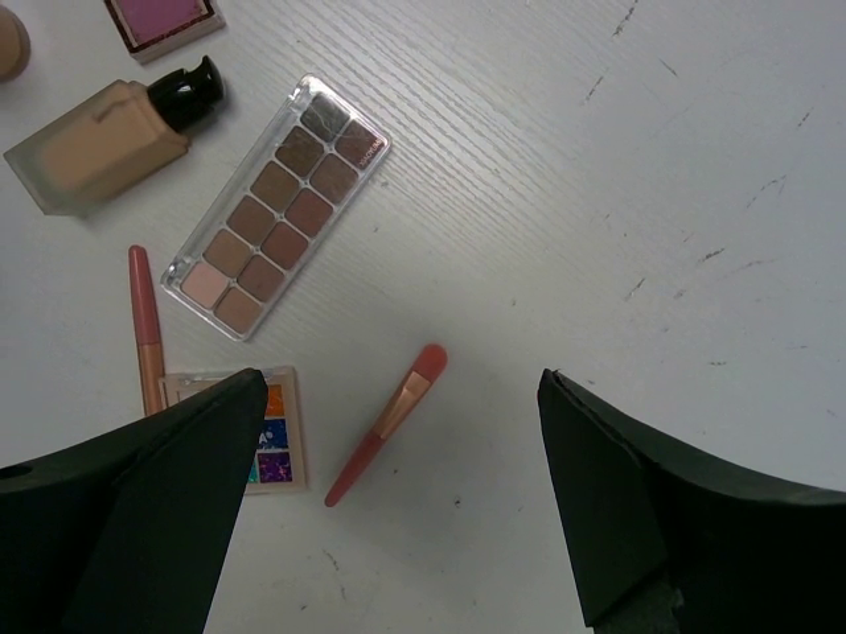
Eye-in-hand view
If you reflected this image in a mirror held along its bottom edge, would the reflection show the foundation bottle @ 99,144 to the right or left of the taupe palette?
Left.
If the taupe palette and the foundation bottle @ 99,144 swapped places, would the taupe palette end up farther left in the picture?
Yes.
